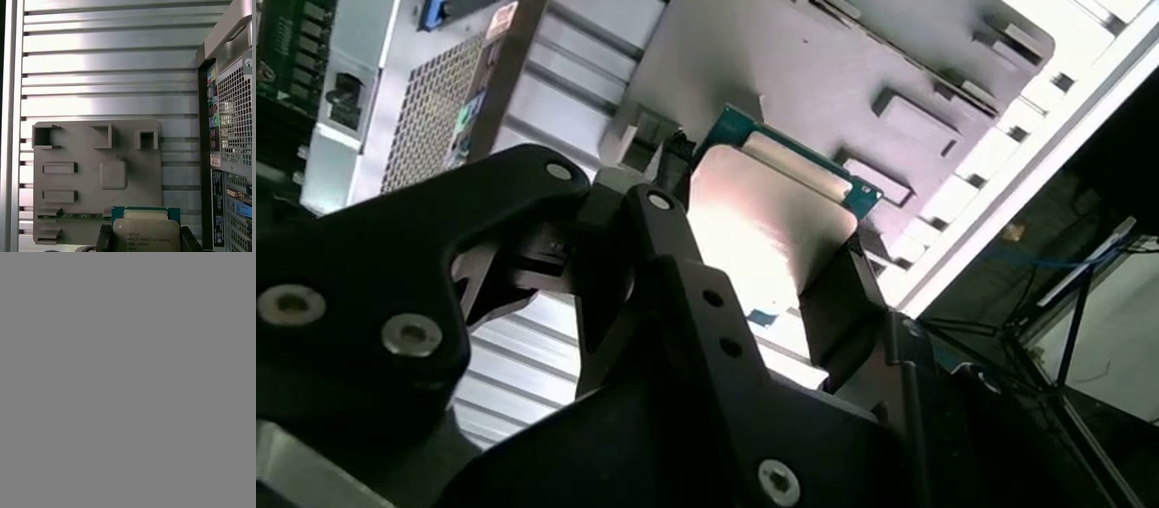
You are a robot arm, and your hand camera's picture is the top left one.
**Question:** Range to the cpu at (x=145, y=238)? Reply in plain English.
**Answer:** Looks like 125 mm.

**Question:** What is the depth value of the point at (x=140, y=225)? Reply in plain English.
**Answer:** Looks like 127 mm.

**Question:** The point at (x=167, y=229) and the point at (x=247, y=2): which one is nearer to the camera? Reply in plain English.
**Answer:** Looks like the point at (x=167, y=229).

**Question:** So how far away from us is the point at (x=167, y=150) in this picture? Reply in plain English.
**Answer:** It's about 377 mm away.

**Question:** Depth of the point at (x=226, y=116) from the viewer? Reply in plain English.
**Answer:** It's 298 mm away.

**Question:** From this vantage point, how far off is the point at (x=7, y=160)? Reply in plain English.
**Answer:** Depth: 377 mm.

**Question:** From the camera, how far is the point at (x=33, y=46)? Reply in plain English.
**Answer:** That's 396 mm.

